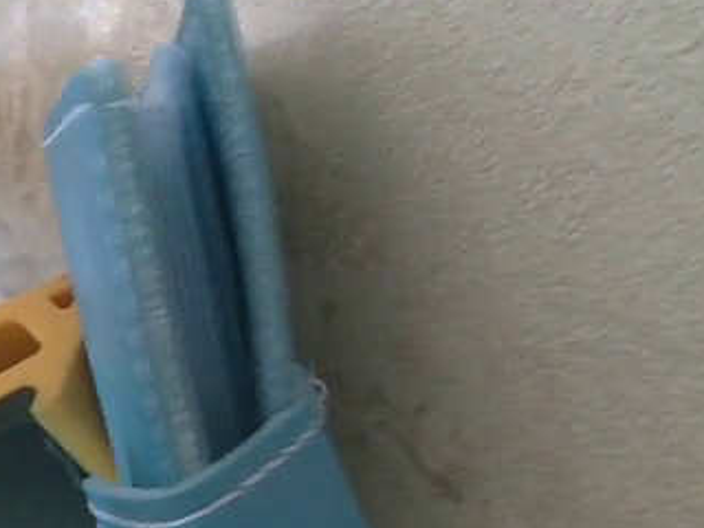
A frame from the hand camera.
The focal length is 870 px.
1. I want to know how far the point at (471, 172) is from the camera.
A: 0.047 m B: 0.095 m
B
2. Determine the distance from the point at (227, 188) to the point at (551, 507).
A: 0.101 m B: 0.013 m C: 0.051 m D: 0.025 m
C
3. Say the depth of the point at (141, 240).
A: 0.035 m B: 0.075 m
B
4. What is the distance between the camera and the point at (687, 97)?
A: 0.040 m B: 0.021 m C: 0.077 m D: 0.011 m
C
